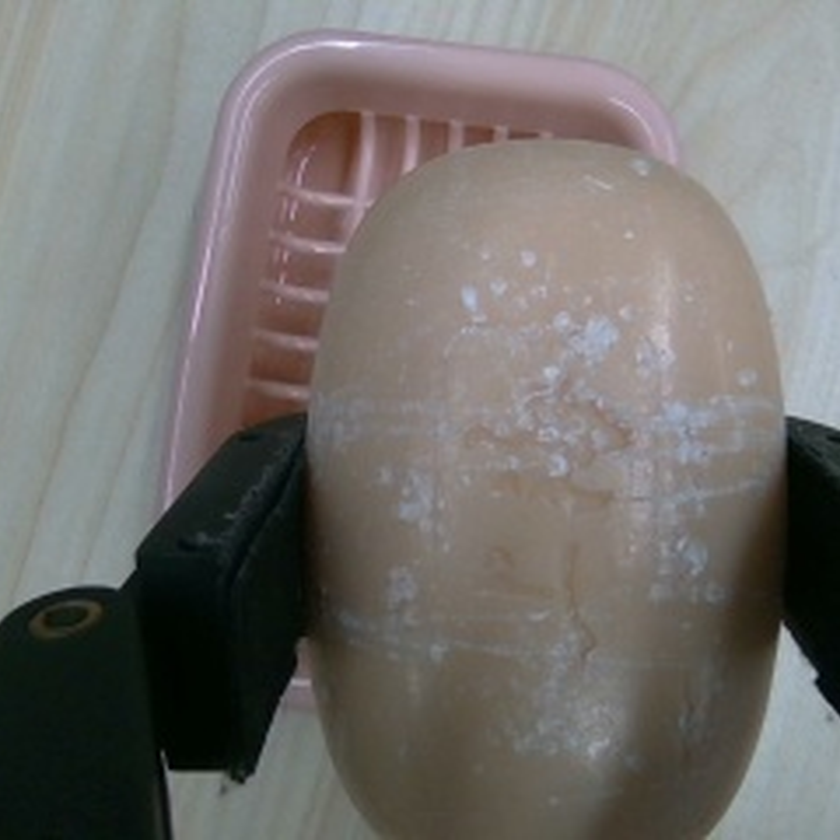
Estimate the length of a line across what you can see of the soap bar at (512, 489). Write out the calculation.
Physical size ≈ 5.1 cm
Opposite edges: (309, 489), (782, 489)
Apparent size = 782 - 309 = 473 px
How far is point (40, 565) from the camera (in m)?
0.17
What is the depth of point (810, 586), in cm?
8.4
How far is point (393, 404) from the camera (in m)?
0.08
